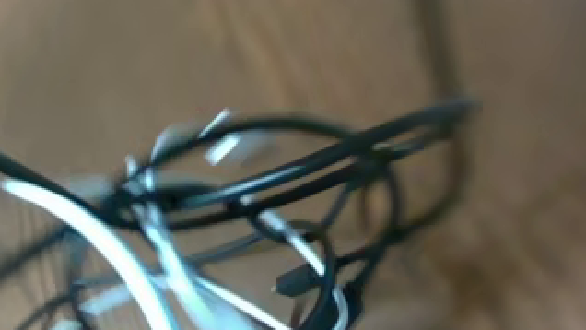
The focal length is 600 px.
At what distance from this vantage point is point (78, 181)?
1.215ft

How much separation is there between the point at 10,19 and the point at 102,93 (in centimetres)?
16.4

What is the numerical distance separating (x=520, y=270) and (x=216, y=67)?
208mm

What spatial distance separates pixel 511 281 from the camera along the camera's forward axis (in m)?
0.257

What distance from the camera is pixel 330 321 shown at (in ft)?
0.880

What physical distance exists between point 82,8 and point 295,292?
0.993 ft

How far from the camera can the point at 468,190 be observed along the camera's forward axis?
282 millimetres

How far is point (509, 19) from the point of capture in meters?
0.317

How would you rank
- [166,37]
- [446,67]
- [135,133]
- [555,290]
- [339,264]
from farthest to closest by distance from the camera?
[166,37] → [135,133] → [446,67] → [339,264] → [555,290]

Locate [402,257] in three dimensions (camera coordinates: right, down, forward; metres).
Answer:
(0.047, 0.041, 0.277)

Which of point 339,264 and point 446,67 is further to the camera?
point 446,67

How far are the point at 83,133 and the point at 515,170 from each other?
26.0cm

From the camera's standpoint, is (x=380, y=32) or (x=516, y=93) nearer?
(x=516, y=93)

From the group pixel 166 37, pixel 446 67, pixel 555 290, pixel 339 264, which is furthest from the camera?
pixel 166 37

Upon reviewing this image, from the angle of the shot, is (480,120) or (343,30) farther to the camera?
(343,30)

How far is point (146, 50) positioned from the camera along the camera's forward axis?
405 millimetres

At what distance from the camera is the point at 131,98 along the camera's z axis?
0.388 meters

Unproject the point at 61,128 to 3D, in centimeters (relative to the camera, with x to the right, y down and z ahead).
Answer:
(-16.2, -2.6, 40.1)

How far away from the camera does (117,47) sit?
0.419 m

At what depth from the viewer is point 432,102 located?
30.9 centimetres

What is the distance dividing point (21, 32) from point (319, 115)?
11.59 inches

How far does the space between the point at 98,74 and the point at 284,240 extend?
20.2cm

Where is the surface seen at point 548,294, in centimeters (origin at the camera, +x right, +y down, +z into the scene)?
(9.7, 5.1, 25.1)
